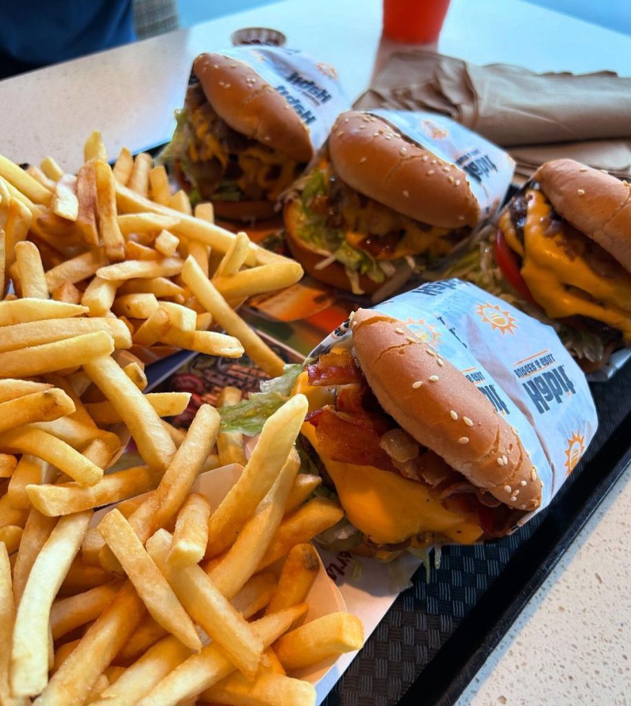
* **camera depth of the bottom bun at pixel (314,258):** 555 millimeters
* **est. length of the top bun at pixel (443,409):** 110 millimeters
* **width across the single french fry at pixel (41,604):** 11 millimeters
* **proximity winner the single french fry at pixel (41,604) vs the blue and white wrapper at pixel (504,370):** the single french fry
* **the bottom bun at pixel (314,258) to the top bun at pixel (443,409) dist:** 222 millimeters
